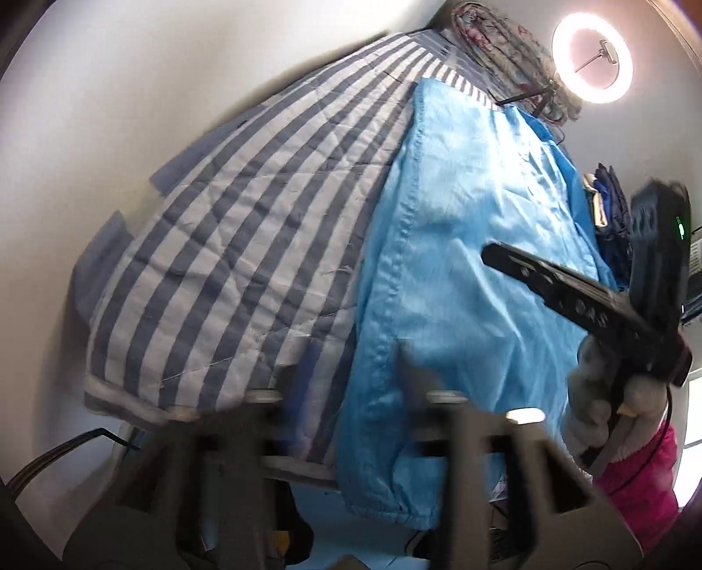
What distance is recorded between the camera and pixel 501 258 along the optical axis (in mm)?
158

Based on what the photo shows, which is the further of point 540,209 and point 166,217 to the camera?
point 540,209

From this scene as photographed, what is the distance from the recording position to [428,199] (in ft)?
0.745

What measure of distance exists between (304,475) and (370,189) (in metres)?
0.219

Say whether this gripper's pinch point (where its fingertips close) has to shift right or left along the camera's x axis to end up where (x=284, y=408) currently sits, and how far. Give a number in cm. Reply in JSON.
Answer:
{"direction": "left", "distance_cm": 2.0}

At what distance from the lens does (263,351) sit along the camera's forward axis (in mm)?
145

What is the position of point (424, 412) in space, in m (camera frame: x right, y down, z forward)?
(0.022, 0.041, 0.073)

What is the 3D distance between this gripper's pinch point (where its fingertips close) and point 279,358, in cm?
4.7

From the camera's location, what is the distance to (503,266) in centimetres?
15.6

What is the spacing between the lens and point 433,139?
29.1cm

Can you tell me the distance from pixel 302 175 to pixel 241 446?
0.186 metres

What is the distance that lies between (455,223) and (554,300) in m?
0.126

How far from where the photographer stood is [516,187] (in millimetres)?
351

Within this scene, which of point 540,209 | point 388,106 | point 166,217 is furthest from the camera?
point 540,209

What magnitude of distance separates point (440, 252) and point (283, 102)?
196 mm

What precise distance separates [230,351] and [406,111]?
1.083 ft

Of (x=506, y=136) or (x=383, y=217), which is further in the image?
(x=506, y=136)

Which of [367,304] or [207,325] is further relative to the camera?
[367,304]

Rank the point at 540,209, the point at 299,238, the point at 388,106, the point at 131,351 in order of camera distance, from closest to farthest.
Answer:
the point at 131,351
the point at 299,238
the point at 388,106
the point at 540,209

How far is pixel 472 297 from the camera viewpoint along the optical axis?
20.0 cm

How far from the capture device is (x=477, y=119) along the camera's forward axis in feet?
1.317

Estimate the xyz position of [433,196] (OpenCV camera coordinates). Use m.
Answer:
(0.074, -0.075, 0.232)

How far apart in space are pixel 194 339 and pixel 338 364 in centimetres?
8.8

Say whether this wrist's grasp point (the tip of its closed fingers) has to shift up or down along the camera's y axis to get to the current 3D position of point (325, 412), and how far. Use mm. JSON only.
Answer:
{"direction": "down", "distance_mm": 45}

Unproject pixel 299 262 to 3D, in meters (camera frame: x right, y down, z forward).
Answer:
(-0.034, -0.011, 0.173)

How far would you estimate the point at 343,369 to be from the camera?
0.533 ft

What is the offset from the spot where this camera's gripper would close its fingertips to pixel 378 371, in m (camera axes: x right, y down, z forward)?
(0.017, 0.022, 0.029)
